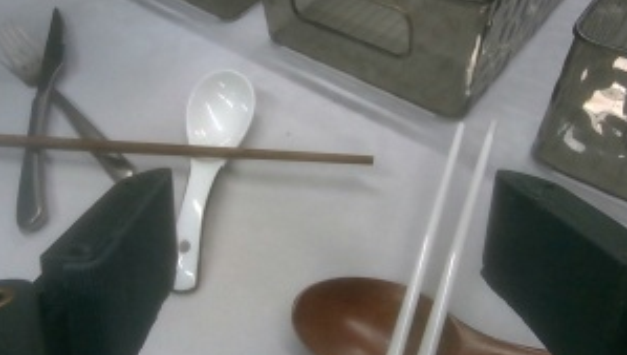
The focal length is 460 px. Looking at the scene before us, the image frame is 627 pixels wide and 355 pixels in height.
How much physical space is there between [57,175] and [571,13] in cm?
34.7

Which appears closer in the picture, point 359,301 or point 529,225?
point 529,225

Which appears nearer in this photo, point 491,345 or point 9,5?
point 491,345

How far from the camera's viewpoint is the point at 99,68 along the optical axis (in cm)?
32.7

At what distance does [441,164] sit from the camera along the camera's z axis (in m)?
0.246

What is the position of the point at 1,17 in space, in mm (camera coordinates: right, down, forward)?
(-277, -141, 383)

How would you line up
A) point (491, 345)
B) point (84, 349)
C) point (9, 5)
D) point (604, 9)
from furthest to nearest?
1. point (9, 5)
2. point (604, 9)
3. point (491, 345)
4. point (84, 349)

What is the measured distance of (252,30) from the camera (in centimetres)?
33.6

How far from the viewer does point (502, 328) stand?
193mm

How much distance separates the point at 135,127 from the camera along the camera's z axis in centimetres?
28.6

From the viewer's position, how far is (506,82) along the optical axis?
0.278 metres

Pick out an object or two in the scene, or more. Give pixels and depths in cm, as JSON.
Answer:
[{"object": "wooden spoon", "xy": [370, 326], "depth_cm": 18.2}]

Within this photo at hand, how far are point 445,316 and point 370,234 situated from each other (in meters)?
0.055

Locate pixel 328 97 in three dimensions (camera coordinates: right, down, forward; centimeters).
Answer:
(0.9, -5.0, 28.5)

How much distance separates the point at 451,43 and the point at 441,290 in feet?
0.385

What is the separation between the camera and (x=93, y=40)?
0.348m

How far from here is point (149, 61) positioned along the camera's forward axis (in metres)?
0.326
